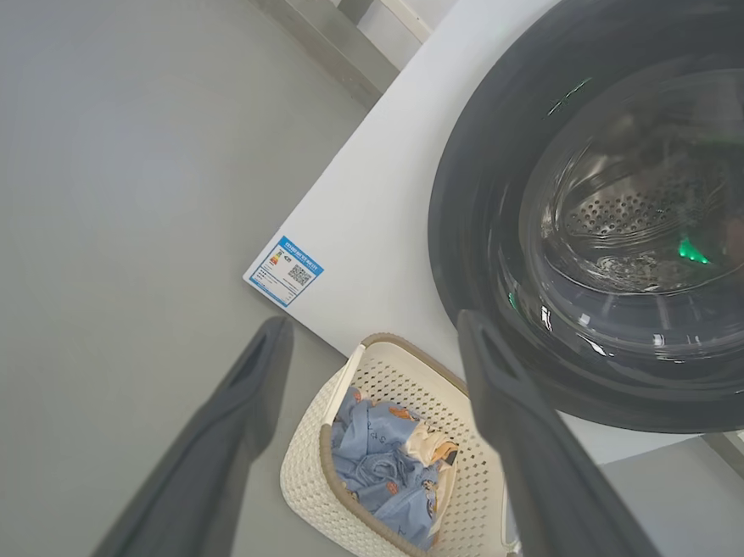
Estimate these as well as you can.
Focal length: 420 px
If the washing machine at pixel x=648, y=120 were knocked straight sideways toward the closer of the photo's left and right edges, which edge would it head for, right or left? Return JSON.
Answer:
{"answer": "right"}
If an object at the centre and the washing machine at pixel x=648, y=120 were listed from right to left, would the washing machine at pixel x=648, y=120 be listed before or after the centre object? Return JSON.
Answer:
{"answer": "before"}
